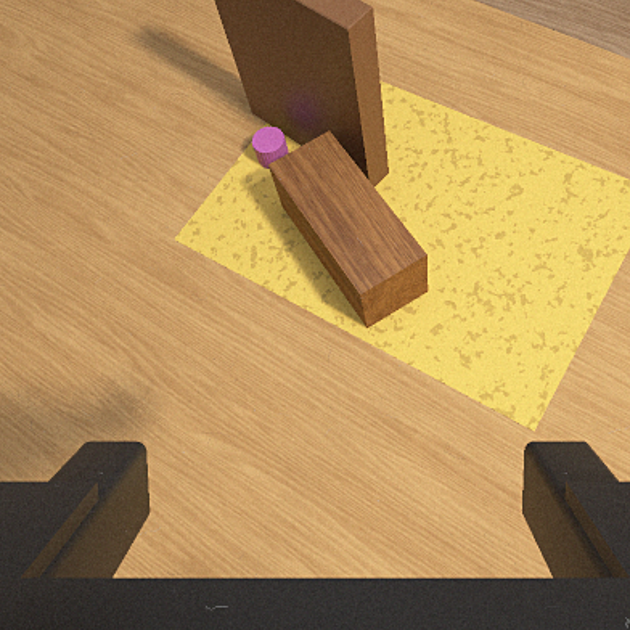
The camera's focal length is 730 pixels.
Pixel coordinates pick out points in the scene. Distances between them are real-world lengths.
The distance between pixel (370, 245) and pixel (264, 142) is 147 millimeters.
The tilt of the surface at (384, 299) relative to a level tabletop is 90°.
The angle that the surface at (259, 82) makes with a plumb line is 0°.
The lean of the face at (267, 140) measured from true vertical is 90°.
